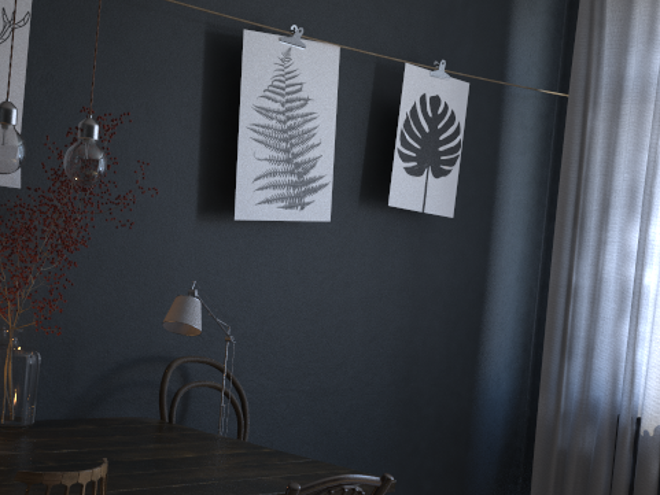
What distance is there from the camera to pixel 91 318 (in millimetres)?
4013

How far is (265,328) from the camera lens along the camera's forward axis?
4.54m

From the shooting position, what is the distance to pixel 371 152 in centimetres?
487

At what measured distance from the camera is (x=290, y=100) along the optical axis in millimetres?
4432

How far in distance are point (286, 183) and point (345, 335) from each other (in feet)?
2.41

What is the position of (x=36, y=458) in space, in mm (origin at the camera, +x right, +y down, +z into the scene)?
(-741, 536, 3115)

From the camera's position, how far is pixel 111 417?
12.9ft

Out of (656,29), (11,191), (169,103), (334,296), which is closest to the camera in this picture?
(11,191)

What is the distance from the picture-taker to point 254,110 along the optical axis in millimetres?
4318

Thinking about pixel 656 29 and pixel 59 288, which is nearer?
pixel 59 288

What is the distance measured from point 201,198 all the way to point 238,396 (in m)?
0.75

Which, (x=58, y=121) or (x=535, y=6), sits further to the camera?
(x=535, y=6)

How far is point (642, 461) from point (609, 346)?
20.2 inches

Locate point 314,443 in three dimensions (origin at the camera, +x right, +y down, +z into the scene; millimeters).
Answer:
(-59, 769, 4750)

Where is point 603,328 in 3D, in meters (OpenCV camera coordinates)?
(1.20, 0.36, 5.28)

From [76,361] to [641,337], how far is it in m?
2.44

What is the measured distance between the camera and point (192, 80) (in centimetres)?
425

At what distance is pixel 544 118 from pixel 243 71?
190cm

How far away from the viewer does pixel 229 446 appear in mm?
3558

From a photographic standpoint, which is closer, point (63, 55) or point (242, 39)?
point (63, 55)

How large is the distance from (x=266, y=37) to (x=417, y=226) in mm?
1155

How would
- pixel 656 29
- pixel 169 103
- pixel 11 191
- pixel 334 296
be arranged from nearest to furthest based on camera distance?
pixel 11 191, pixel 169 103, pixel 334 296, pixel 656 29

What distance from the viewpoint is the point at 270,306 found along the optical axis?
455 cm
